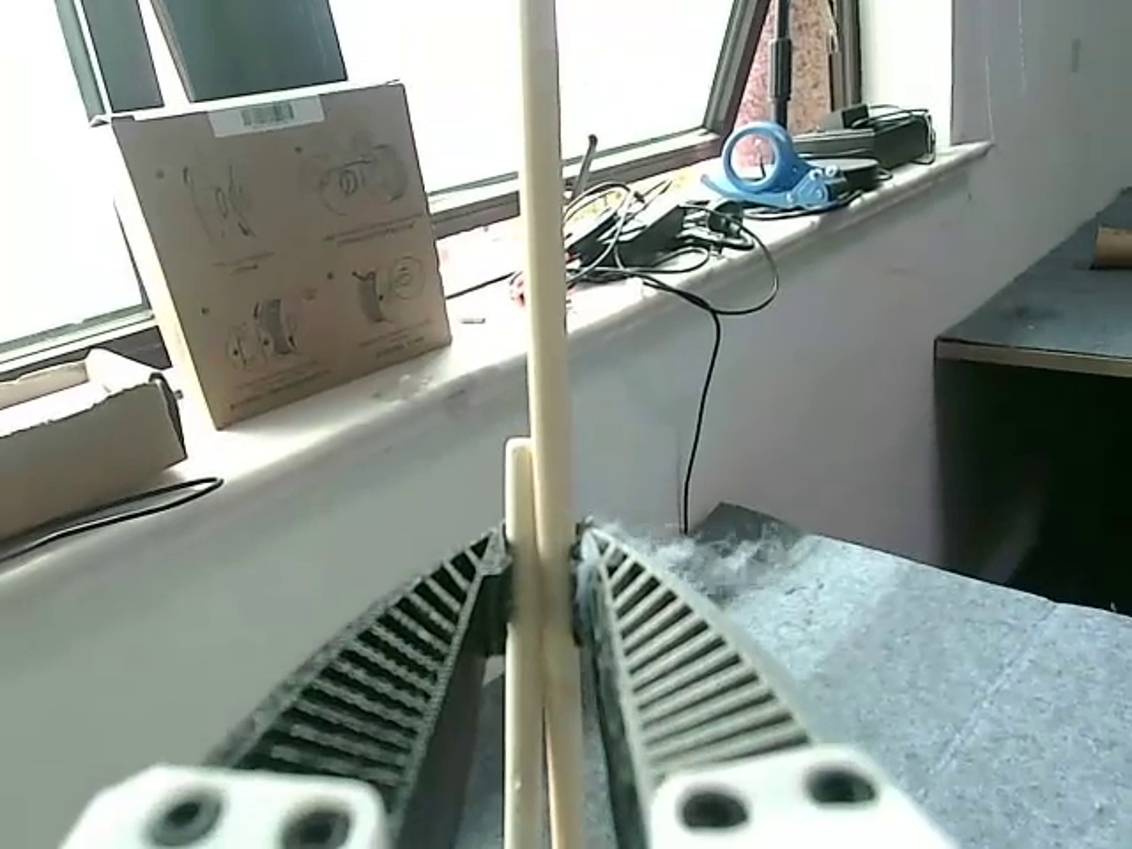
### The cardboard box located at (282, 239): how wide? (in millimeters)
roughly 187 millimeters

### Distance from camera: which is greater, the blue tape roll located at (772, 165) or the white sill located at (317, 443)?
the blue tape roll

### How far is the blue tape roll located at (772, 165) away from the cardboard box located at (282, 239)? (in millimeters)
roughly 579 millimeters

